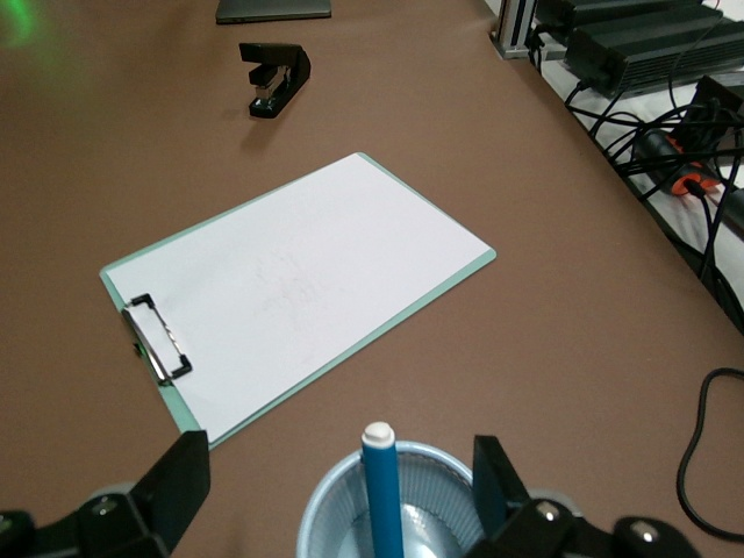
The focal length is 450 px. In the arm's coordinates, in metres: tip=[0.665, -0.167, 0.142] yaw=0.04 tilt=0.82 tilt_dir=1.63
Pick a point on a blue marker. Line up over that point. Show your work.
Blue marker: at (380, 494)
Going straight down, the gripper lands at: (356, 504)
Error right in the picture ~ 0.012 m
Error up in the picture ~ -0.003 m
Picture right, in the arm's axes = (cos(yaw), sin(yaw)) = (cos(0.04), sin(0.04)) = (0.999, 0.040)
Picture up, in the arm's axes = (-sin(yaw), cos(yaw)) = (-0.040, 0.999)
Move = error right * picture right + error up * picture up = 0.012 * (0.999, 0.040) + (-0.003) * (-0.040, 0.999) = (0.012, -0.003) m
Goal = tip + move = (0.665, -0.167) + (0.012, -0.003) = (0.677, -0.170) m
Distance to move = sqrt(0.012**2 + (-0.003)**2) = 0.012 m
Already lined up (within 0.02 m)? 0.012 < 0.02, so yes
